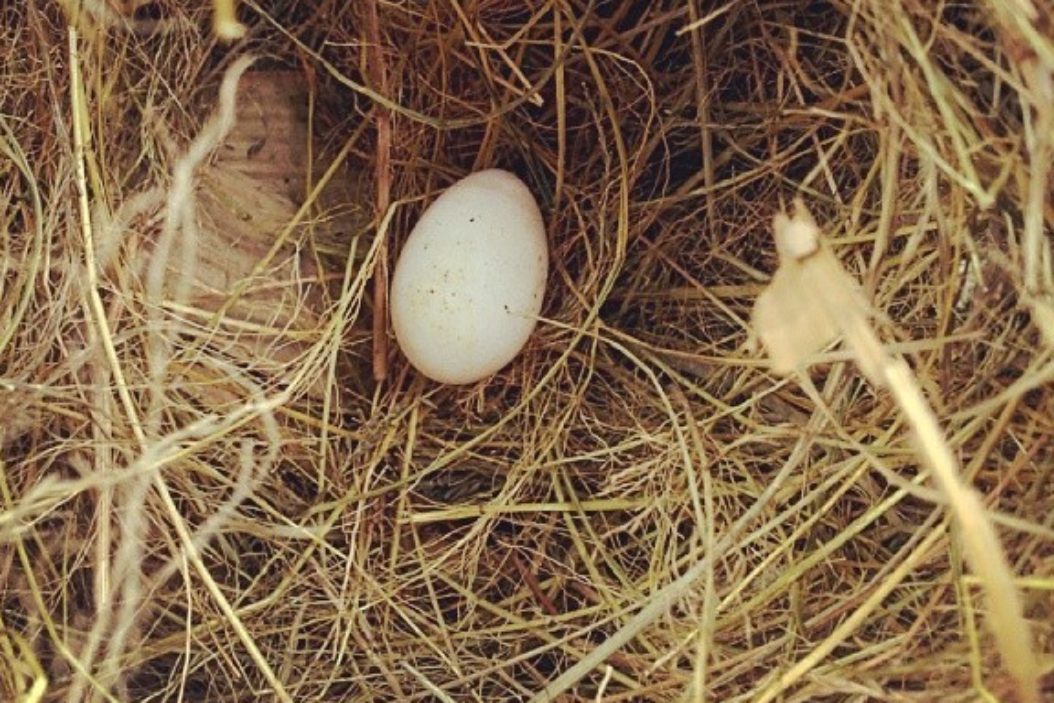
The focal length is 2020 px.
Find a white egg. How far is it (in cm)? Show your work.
Pixel: (471, 279)
Edge pixels: (438, 381), (505, 171)
Size in the image = √((505 − 438)² + (381 − 171)²) = 220 px
Actual size ≈ 2.0 cm
Depth = focal length × actual size ÷ size in the image = 2020 × 2.0 ÷ 220 = 18.4 cm
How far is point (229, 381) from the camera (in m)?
0.19
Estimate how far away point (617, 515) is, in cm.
18.7
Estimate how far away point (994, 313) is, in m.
0.16
